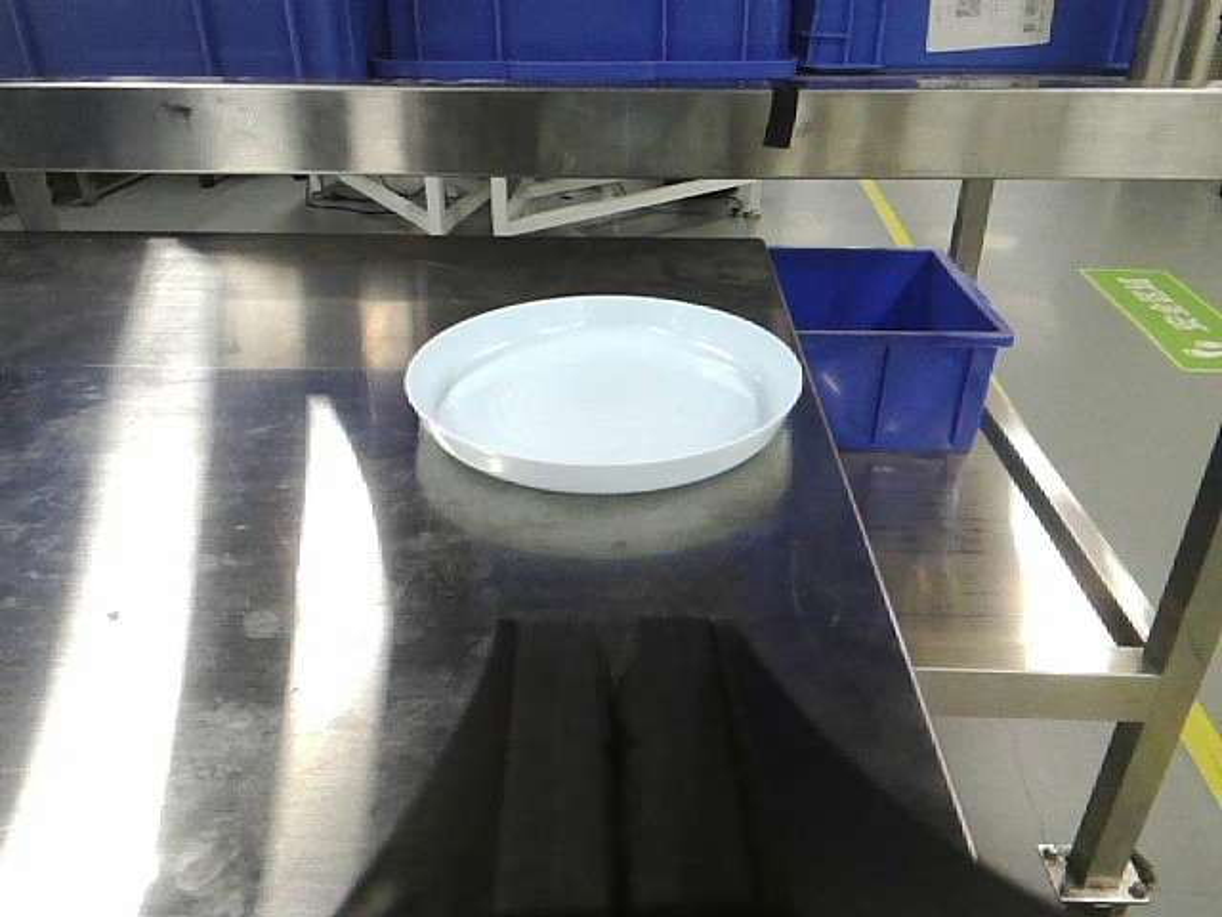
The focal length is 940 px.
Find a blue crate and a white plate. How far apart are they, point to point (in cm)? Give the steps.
Blue crate: at (892, 392), depth ~ 98.4 cm
White plate: at (569, 392), depth ~ 46.8 cm
Difference in the image plane ~ 31.2 cm
Depth difference = 98.4 - 46.8 = 51.6 cm
Straight-line distance = sqrt(difference in the image plane**2 + depth difference**2) = sqrt(31.2**2 + 51.6**2) = 60.3 cm
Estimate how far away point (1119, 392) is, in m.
1.950
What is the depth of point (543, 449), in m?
0.420
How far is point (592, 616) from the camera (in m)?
0.325
